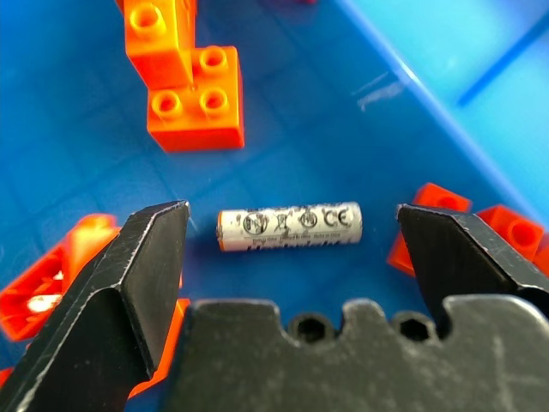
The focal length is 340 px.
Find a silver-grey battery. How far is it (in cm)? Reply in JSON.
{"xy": [291, 228], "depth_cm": 10.5}
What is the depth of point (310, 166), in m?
0.12
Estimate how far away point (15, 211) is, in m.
0.12
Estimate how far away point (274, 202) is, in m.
0.12
